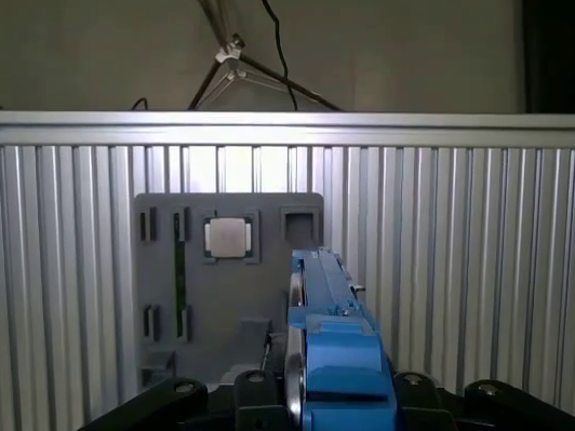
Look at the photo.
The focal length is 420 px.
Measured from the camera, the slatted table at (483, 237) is 48cm away.
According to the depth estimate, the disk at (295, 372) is 10cm from the camera.
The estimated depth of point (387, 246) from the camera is 48cm.
